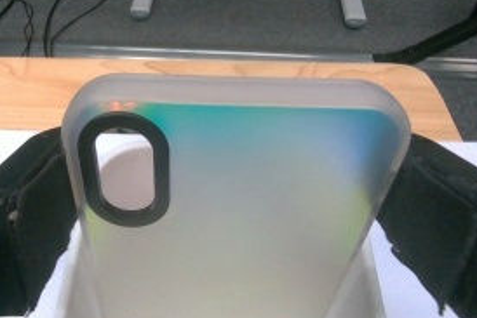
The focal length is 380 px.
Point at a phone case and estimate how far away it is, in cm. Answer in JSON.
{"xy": [220, 259], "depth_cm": 9.0}
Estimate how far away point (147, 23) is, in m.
1.344
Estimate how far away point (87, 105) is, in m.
0.071
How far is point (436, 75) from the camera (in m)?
1.163
